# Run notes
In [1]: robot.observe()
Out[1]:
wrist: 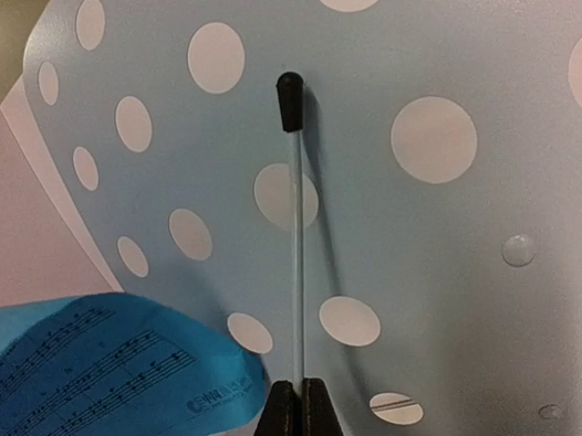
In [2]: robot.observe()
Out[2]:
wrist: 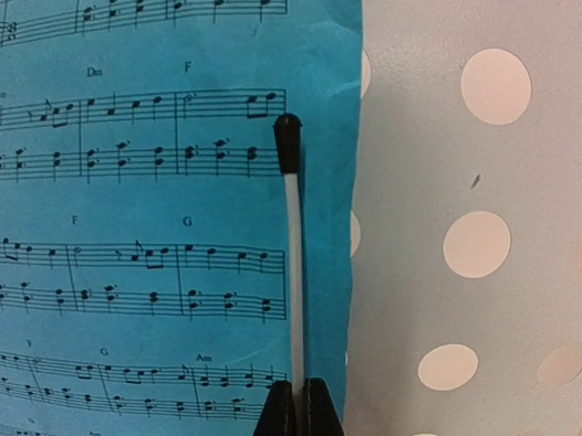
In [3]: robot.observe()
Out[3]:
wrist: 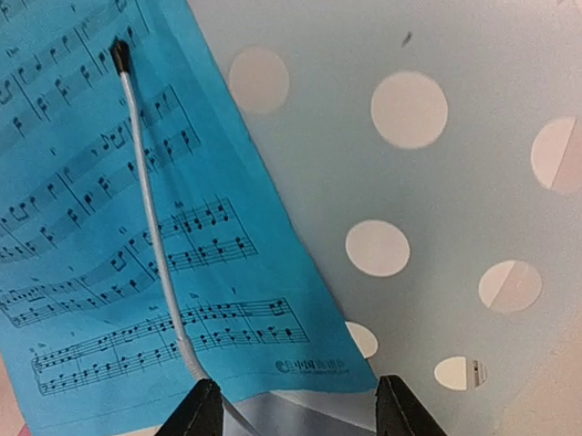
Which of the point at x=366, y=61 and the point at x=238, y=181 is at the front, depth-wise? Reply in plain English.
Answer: It looks like the point at x=366, y=61 is nearer.
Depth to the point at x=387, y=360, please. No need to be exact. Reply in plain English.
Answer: Estimated at 14 centimeters.
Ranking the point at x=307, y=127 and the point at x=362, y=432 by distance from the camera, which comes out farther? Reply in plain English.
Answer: The point at x=362, y=432, by depth.
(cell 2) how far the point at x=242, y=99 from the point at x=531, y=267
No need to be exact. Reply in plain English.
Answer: 10 centimeters or so.
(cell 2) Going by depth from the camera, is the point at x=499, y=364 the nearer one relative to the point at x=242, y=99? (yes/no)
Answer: no
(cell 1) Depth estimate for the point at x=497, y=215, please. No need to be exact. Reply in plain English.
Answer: I'd say 8 centimeters.
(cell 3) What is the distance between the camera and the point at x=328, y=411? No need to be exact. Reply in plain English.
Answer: About 17 centimeters from the camera.
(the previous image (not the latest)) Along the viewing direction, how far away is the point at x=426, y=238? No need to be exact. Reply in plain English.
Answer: It's roughly 10 centimeters from the lens.
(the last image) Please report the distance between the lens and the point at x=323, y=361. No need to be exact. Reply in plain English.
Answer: Roughly 15 centimeters.
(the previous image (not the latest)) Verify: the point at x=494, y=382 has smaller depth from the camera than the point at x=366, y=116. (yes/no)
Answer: no
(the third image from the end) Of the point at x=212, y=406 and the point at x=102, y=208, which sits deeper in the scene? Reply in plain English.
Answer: I think the point at x=102, y=208.
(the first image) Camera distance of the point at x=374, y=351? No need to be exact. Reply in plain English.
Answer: 11 centimeters, roughly.
